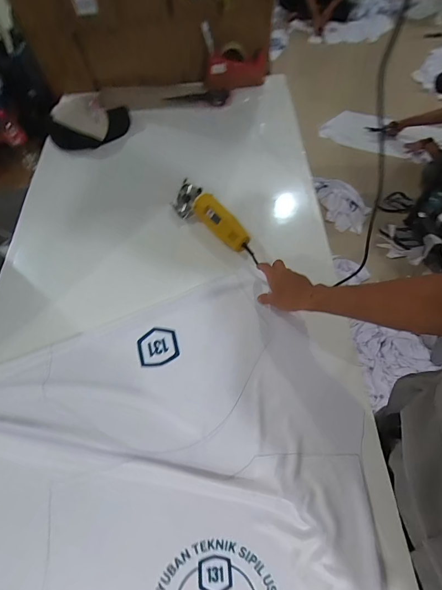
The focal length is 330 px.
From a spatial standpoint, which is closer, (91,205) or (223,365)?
(223,365)

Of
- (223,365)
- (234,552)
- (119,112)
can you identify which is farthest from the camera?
(119,112)

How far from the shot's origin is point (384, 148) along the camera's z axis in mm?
2002

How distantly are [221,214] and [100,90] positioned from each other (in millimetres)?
769

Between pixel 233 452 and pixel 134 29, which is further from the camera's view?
pixel 134 29

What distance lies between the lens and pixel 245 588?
18.49 inches

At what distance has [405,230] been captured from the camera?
167.3 centimetres

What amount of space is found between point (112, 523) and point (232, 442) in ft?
0.75

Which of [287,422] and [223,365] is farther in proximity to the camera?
[223,365]

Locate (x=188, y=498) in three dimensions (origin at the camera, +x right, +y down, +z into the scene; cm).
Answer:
(-5.2, 32.8, 52.4)

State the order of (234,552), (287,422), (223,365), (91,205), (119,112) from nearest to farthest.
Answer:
(234,552) → (287,422) → (223,365) → (91,205) → (119,112)

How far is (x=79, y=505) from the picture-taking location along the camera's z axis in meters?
0.54

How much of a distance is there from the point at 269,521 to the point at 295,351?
0.29 m

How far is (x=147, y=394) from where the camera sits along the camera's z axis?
62.0 cm

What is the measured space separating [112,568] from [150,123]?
3.606ft

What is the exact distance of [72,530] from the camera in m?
0.53

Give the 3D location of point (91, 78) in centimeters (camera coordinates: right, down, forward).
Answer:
(-44.7, -74.5, 113.0)

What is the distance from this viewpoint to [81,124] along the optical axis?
0.97 m

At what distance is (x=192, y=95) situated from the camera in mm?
1112

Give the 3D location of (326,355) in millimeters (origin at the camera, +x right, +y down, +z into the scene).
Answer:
(205, 118, 637)

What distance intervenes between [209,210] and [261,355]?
0.36 m

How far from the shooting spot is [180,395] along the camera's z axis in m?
0.62

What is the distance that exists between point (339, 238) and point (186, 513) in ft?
5.09
